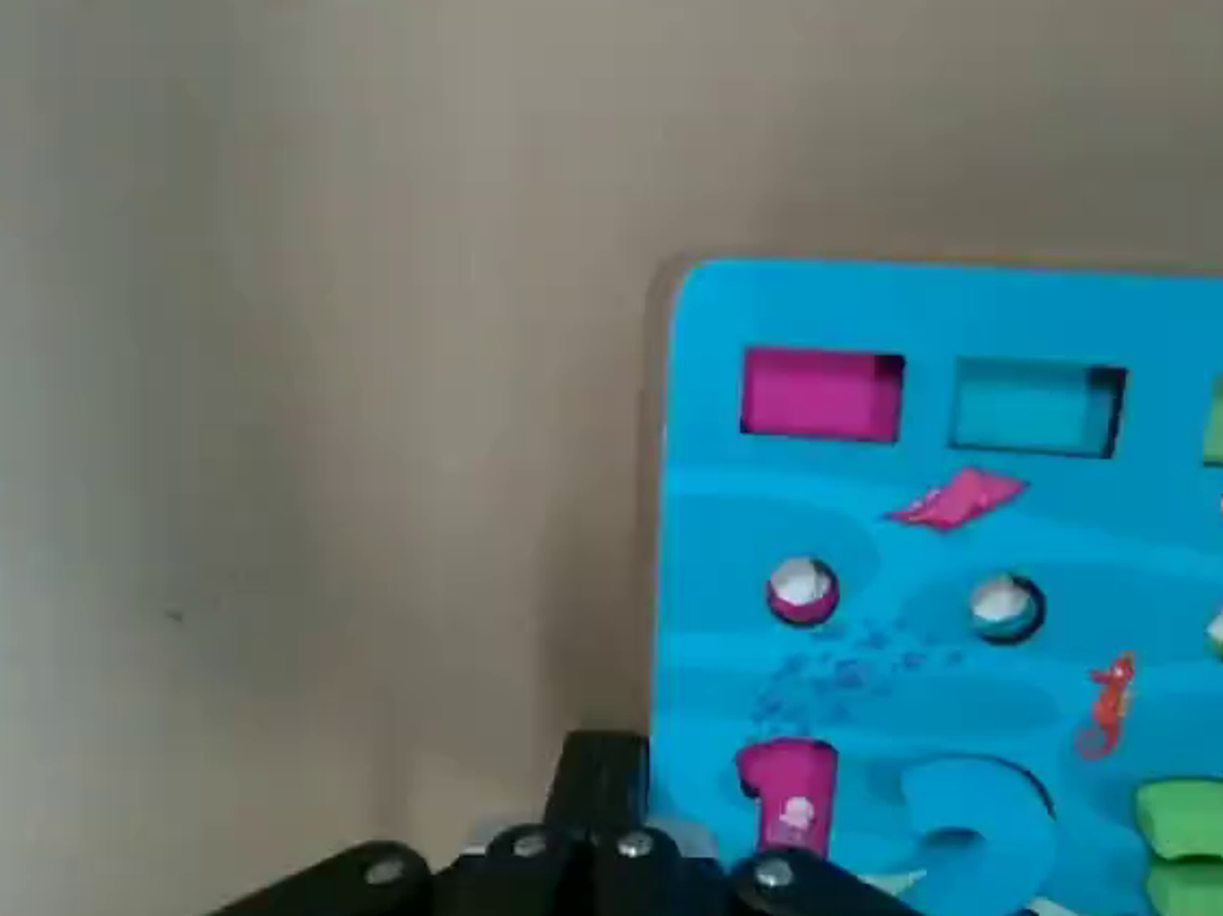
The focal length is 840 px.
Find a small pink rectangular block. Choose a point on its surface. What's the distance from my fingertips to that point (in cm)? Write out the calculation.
Where the fingertips would meet: pixel (608, 778), depth ~ 15.6 cm
Small pink rectangular block: pixel (830, 395), depth ~ 12.5 cm
Ahead = object depth - fingertip depth = 12.5 - 15.6 = -3.1 cm
Right of the fingertips ~ 3.5 cm
Down from the fingertips ~ -6.7 cm
Total distance = sqrt(ahead**2 + right**2 + down**2) = sqrt((-3.1)**2 + 3.5**2 + (-6.7)**2) = 8.2 cm
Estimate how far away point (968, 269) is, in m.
0.119
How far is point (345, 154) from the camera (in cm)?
14.0
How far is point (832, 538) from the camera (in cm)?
12.8
